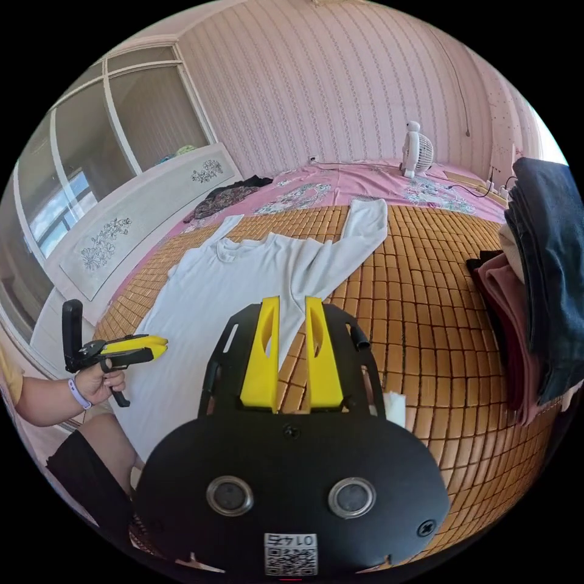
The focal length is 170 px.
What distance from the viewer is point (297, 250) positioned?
378mm

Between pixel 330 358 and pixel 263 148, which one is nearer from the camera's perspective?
pixel 330 358

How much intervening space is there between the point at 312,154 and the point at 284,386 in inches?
67.81

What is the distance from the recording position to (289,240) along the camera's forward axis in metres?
0.414

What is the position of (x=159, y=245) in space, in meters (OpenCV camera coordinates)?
(-0.881, -0.344, 0.897)

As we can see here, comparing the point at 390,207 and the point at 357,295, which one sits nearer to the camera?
the point at 357,295

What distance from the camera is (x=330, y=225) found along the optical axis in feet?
1.423

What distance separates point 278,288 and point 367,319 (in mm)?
173

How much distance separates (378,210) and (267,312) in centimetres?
49.2

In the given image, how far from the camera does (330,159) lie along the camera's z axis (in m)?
1.190

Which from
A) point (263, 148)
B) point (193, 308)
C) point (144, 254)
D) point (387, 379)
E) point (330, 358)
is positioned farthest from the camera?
point (263, 148)

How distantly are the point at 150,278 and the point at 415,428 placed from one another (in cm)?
92.7

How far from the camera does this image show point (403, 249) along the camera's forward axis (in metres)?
0.307

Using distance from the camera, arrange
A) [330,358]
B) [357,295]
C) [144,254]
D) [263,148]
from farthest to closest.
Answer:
[263,148] → [144,254] → [357,295] → [330,358]

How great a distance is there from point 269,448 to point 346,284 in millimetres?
280

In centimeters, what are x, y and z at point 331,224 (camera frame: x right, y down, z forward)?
(10.6, -19.8, 43.4)

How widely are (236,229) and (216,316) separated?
1.385 feet

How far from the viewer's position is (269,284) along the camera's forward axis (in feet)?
1.126

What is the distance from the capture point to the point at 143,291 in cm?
54.4

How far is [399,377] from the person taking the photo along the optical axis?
170mm

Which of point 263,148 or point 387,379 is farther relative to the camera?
point 263,148

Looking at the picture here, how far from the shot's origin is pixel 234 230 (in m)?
0.600

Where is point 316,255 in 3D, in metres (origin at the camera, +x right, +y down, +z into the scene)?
(0.049, -0.087, 0.343)
